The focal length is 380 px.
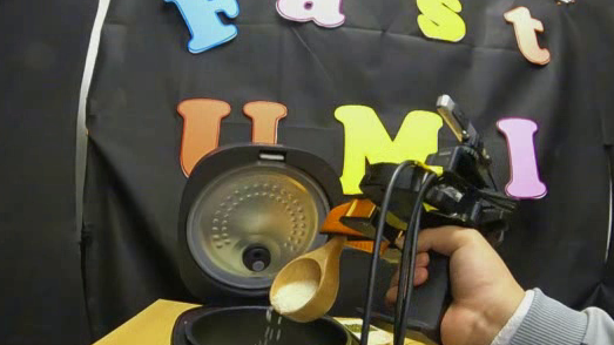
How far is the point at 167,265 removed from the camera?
989 mm

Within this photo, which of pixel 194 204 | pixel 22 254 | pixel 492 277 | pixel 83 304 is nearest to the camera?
pixel 492 277

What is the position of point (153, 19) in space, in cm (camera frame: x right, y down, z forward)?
(-48.6, -60.0, 109.2)

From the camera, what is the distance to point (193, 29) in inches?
42.79

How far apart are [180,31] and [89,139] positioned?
1.616 feet

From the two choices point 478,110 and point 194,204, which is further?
point 478,110

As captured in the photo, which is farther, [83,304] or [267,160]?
[83,304]

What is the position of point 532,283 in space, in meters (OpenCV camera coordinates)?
(0.705, 0.351, 0.944)

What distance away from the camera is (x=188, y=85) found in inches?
41.86

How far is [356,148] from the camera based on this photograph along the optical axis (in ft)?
3.422

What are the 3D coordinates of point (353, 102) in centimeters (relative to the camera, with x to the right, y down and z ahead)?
(14.1, -22.8, 106.6)

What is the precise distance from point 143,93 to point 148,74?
7.3cm

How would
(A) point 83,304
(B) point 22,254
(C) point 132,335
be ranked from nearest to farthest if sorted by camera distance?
(C) point 132,335 < (B) point 22,254 < (A) point 83,304

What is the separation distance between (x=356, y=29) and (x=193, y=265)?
3.172 feet

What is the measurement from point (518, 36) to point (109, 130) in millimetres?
1404

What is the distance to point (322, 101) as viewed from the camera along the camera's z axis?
1.068 metres

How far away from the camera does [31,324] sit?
2.468 feet

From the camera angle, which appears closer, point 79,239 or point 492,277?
point 492,277

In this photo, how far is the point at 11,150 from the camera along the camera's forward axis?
0.749m

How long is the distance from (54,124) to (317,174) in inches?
33.70

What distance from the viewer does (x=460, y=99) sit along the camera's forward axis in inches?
41.86

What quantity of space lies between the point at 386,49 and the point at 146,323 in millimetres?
1083

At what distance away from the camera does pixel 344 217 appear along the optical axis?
335 millimetres
